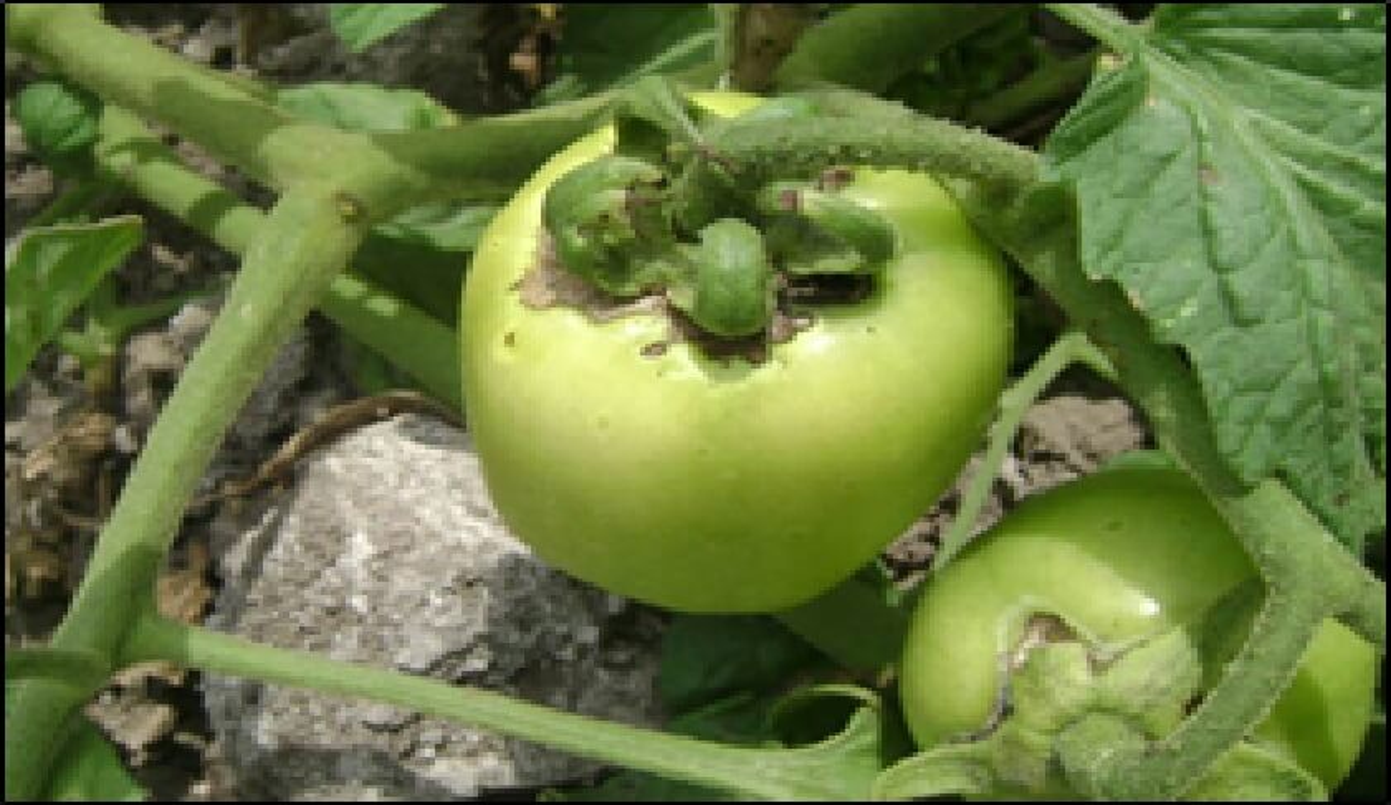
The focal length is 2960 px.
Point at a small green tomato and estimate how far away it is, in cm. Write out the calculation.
Location: (1115, 604)
Endpoints: (927, 584), (1373, 650)
Size in pixels = sqrt((1373 - 927)^2 + (650 - 584)^2) = 451 px
Physical size: about 5.2 cm
Distance from the camera = focal length * physical size / size in pixels = 2960 * 5.2 / 451 = 34.1 cm
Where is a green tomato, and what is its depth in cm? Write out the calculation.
Location: (735, 425)
Endpoints: (482, 450), (1003, 371)
Size in pixels = sqrt((1003 - 482)^2 + (450 - 371)^2) = 527 px
Physical size: about 5.7 cm
Distance from the camera = focal length * physical size / size in pixels = 2960 * 5.7 / 527 = 32.0 cm
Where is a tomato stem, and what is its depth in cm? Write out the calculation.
Location: (1008, 430)
Endpoints: (933, 571), (1075, 331)
Size in pixels = sqrt((1075 - 933)^2 + (571 - 331)^2) = 279 px
Physical size: about 3.6 cm
Distance from the camera = focal length * physical size / size in pixels = 2960 * 3.6 / 279 = 38.2 cm
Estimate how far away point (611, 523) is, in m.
0.322
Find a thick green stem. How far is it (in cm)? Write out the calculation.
Location: (242, 232)
Endpoints: (103, 133), (460, 381)
Size in pixels = sqrt((460 - 103)^2 + (381 - 133)^2) = 435 px
Physical size: about 5.9 cm
Distance from the camera = focal length * physical size / size in pixels = 2960 * 5.9 / 435 = 40.1 cm
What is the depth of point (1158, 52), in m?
0.343
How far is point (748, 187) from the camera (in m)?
0.316
